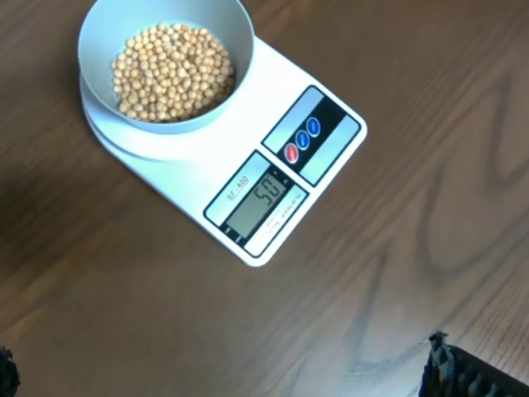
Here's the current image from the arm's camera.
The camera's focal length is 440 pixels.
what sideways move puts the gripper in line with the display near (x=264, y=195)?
Right by 3.5 centimeters.

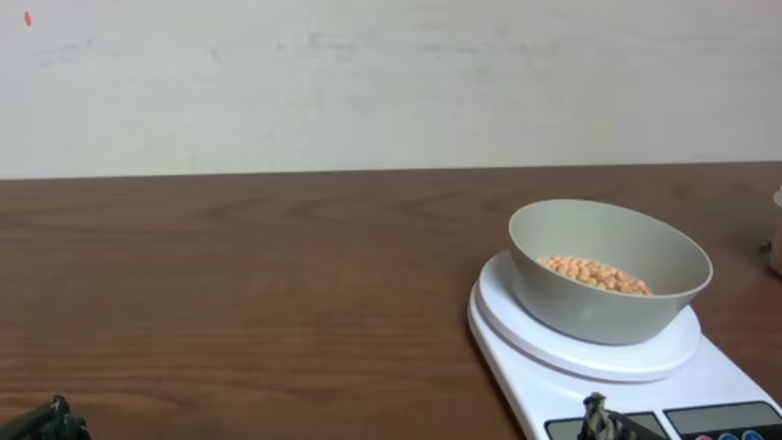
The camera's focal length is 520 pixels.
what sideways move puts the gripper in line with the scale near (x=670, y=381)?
Right by 20.1 centimeters.

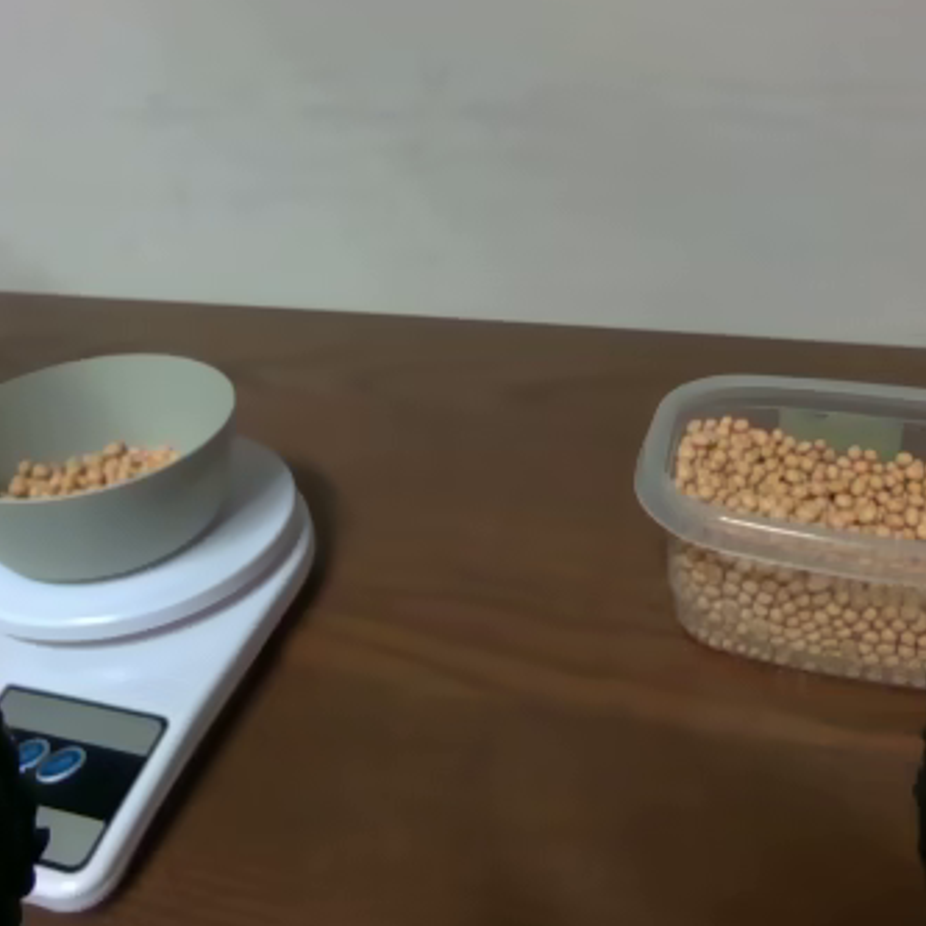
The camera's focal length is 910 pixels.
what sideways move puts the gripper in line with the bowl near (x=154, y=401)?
Left by 13.7 centimeters.

